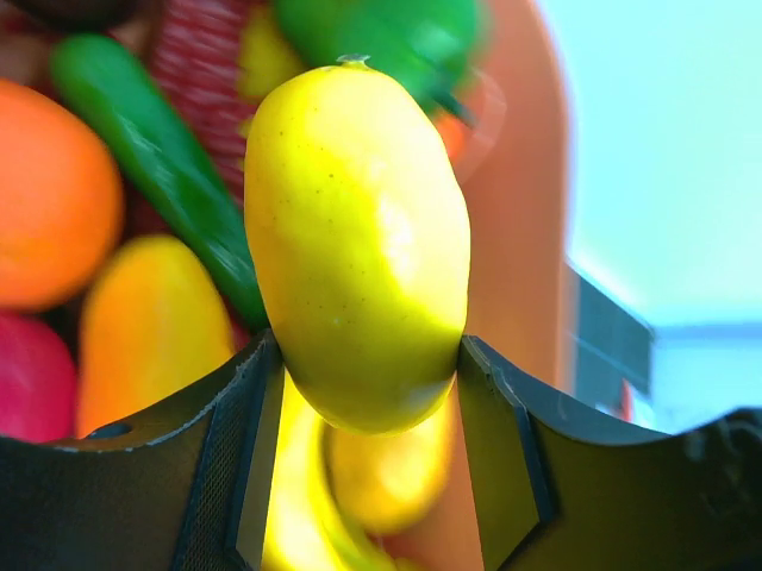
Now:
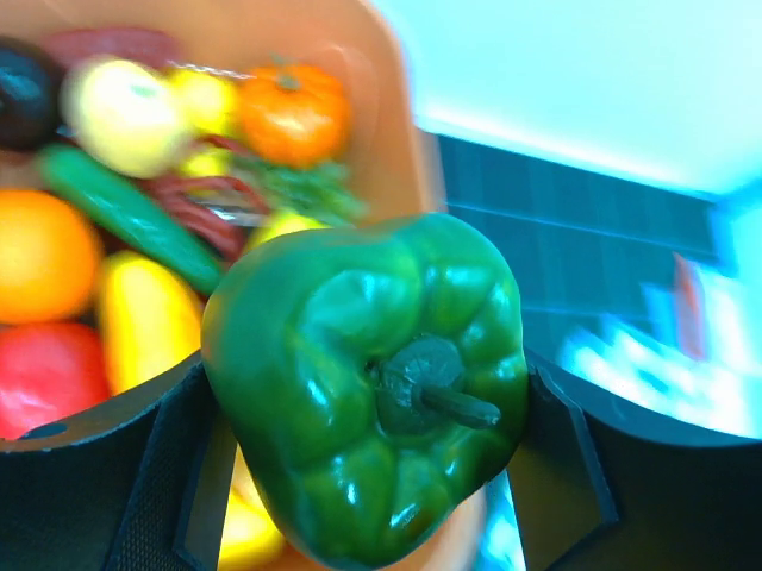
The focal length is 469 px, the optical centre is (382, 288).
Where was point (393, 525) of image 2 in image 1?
moved
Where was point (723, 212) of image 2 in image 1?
[659, 347]
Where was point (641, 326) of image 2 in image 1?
hidden
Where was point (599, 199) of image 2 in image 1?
[584, 306]
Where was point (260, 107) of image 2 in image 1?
hidden
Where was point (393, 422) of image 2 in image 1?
out of view
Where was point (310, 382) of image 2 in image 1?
moved
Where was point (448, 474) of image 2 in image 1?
moved
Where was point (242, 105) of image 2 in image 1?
hidden
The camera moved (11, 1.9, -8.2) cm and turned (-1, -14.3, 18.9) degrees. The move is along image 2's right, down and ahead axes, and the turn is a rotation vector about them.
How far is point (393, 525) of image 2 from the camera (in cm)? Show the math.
In image 1: it moved, so can't triangulate
Estimated depth ≈ 9.0 cm
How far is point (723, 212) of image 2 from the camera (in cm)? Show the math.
In image 1: (659, 347)
Lens distortion: small
Without the rotation = (659, 347) rotated by (1, 14.3, -18.9) degrees = (851, 216)
Shift in x = 851 - 723 = 128 px
Pixels from centre = 851 - 382 = 469 px
Depth = (focal length * move right - pixels from centre * move ahead) / shift = (469 * 11 - 469 * (-8.2)) / 128 = (5159 - (-3845.8)) / 128 = 9004.8 / 128 = 70.3 cm
